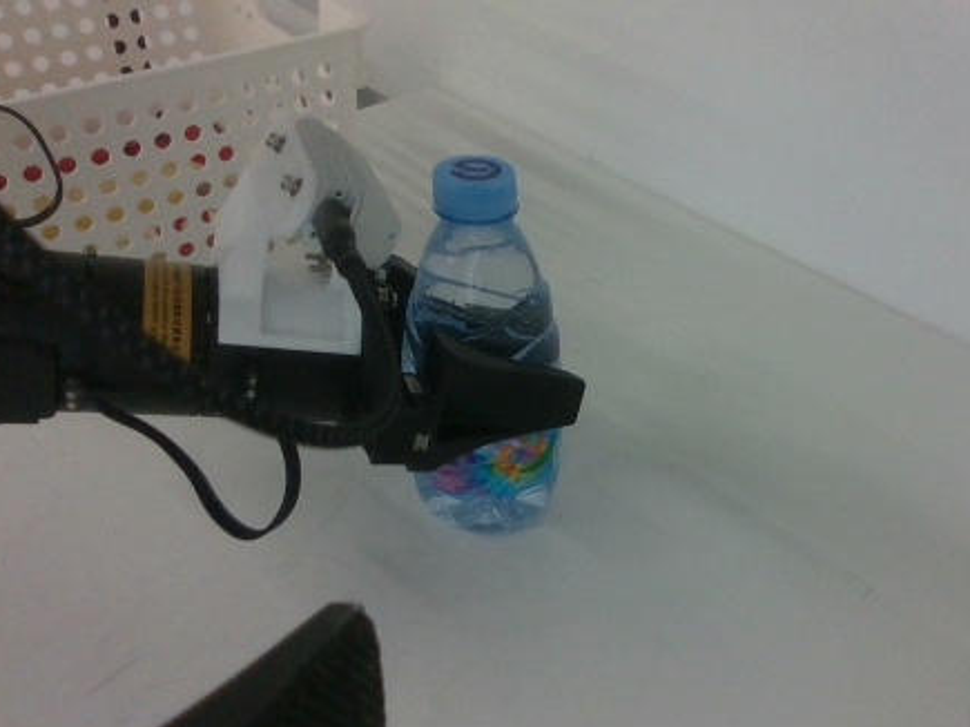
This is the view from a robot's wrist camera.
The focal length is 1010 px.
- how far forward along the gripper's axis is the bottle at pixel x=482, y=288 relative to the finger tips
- Roughly 27.0 cm ahead of the tips.
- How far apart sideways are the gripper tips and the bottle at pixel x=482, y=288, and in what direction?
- 6.3 cm left.
